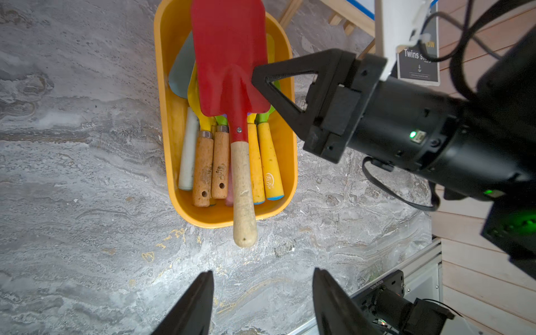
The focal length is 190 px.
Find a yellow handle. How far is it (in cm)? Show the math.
Location: (270, 166)
Edge pixels: (261, 123), (275, 199)
Size in pixels = √((275 − 261)² + (199 − 123)²) = 77 px
Real size ≈ 10.2 cm
Depth = focal length × real size ÷ size in pixels = 190 × 10.2 ÷ 77 = 25.2 cm
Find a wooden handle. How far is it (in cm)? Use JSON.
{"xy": [244, 226], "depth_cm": 16.0}
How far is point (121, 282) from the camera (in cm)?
23.3
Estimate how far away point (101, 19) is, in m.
0.217
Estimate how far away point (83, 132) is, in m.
0.214
